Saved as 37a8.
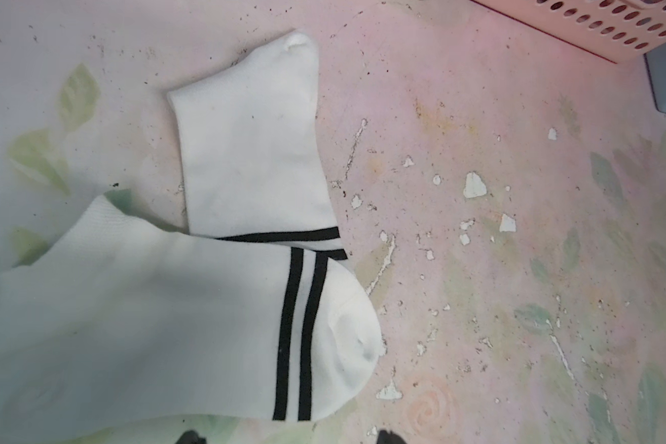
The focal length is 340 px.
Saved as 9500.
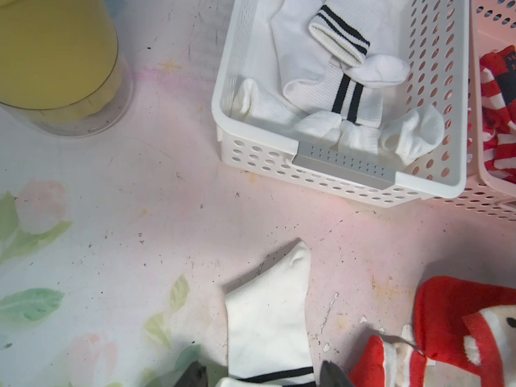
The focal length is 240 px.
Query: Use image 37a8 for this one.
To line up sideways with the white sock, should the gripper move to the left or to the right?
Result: left
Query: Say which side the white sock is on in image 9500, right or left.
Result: right
